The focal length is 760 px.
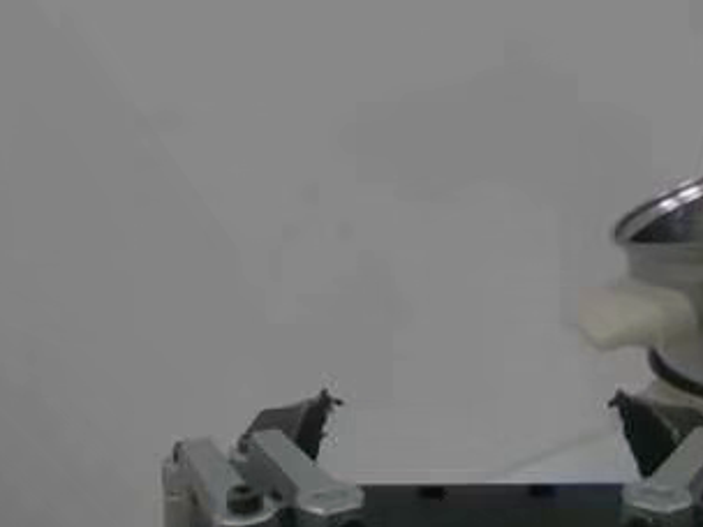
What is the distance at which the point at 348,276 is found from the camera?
664mm

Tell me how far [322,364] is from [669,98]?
1.277 ft

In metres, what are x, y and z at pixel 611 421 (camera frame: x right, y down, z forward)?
(0.245, 0.148, 0.697)

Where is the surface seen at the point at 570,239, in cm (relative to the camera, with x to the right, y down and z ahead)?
(19.7, -2.2, 66.9)

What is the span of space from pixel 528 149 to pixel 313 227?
0.200 meters

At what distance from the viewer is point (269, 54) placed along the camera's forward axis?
63.0cm

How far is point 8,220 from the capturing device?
63.9 cm

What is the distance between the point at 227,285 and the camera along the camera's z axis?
0.659 metres

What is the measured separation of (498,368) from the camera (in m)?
0.685

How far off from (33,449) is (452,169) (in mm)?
424

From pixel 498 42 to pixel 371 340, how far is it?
0.281 meters

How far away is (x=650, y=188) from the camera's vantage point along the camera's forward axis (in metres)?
0.665

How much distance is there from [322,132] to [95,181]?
7.36 inches

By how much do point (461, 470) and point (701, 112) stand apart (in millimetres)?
394

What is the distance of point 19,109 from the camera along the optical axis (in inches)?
24.63

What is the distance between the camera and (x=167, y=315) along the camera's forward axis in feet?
2.166

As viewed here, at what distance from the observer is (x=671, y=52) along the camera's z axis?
645mm

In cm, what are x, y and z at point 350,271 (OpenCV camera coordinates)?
(0.1, 0.7, 66.3)
